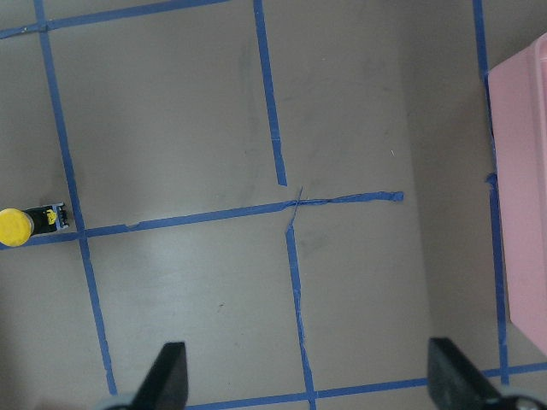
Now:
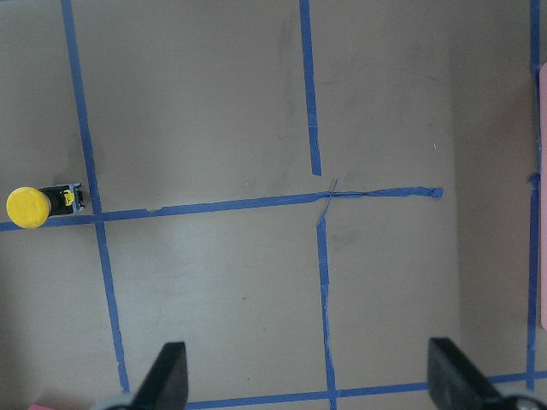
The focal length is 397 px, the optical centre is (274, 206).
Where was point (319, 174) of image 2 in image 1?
[284, 184]
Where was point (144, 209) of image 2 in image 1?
[124, 225]
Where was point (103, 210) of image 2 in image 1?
[86, 227]
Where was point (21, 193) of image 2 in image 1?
[5, 214]
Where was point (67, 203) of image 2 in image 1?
[50, 222]
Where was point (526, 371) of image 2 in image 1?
[499, 367]
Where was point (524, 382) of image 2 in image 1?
[499, 378]
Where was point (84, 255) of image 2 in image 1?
[70, 270]
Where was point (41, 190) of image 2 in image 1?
[25, 210]
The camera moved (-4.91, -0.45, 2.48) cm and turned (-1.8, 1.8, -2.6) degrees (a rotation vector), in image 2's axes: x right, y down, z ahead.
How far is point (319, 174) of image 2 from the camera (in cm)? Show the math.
Match in image 1: (284, 184)
Lens distortion: small
Without the rotation = (284, 184) rotated by (1.8, -1.8, 2.6) degrees = (273, 172)
Disparity in x = 273 − 319 = -46 px
Pixels from centre = 273 − 274 = -1 px
Depth = (focal length × move right − pixels from centre × move ahead) / disparity = (397 × (-4.91) − (-1) × 2.48) / (-46) = (-1949.27 − (-2.48)) / (-46) = -1946.79 / (-46) = 42.3 cm
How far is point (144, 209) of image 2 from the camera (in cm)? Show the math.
Match in image 1: (124, 225)
Lens distortion: small
Without the rotation = (124, 225) rotated by (1.8, -1.8, 2.6) degrees = (109, 205)
Disparity in x = 109 − 144 = -35 px
Pixels from centre = 109 − 274 = -165 px
Depth = (focal length × move right − pixels from centre × move ahead) / disparity = (397 × (-4.91) − (-165) × 2.48) / (-35) = (-1949.27 − (-409.2)) / (-35) = -1540.07 / (-35) = 44.0 cm
